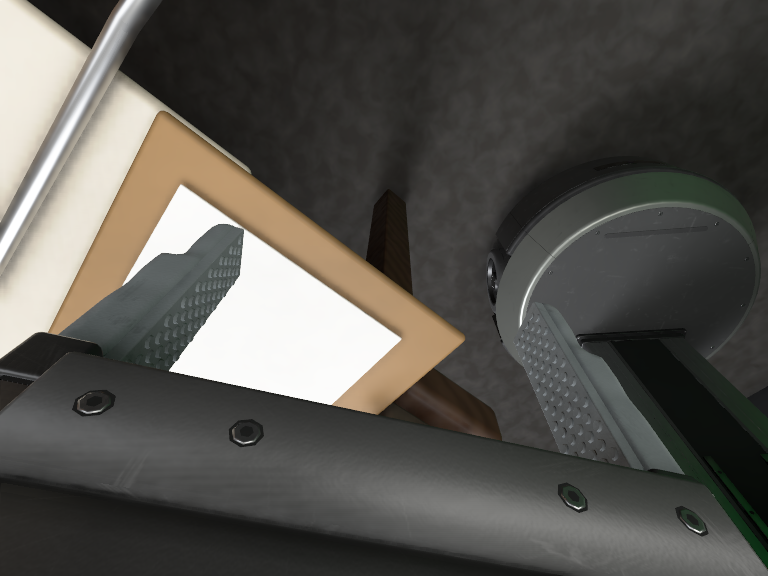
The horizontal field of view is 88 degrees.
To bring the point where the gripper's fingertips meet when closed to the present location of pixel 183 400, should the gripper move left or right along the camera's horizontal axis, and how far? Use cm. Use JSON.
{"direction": "left", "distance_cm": 3.1}

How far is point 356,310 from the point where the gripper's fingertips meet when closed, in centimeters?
13.6

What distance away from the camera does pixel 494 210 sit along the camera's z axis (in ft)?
3.30

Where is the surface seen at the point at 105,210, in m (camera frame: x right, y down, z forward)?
(-0.183, -0.051, 0.262)

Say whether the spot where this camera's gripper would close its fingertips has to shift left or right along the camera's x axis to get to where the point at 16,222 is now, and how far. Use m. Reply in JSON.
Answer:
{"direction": "left", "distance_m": 0.235}

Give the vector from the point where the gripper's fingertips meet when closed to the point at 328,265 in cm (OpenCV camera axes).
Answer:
(-3.9, -1.5, 11.9)

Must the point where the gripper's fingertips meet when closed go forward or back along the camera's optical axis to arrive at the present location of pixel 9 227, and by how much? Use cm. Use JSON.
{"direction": "forward", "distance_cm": 10.2}

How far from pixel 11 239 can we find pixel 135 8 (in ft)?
0.57

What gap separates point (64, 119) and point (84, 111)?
1.2cm

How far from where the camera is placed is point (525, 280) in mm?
833

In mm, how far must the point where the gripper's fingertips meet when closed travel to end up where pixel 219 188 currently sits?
154

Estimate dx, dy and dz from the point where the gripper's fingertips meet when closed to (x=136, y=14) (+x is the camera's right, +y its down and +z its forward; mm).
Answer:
(-125, -137, 47)

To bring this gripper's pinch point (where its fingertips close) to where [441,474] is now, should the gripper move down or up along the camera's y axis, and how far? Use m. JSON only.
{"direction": "down", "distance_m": 0.028}

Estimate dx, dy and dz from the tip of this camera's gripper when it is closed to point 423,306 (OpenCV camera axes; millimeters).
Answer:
(27, 13, 136)

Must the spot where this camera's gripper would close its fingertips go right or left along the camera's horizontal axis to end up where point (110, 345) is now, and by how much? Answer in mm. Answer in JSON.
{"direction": "left", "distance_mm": 56}

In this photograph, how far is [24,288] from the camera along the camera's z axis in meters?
0.29

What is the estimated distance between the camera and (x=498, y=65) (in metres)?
0.85

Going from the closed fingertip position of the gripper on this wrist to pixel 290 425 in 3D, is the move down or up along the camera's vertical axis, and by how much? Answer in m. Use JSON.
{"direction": "down", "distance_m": 0.021}

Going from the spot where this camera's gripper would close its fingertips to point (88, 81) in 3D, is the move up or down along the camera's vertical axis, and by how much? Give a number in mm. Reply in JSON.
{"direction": "up", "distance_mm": 110}
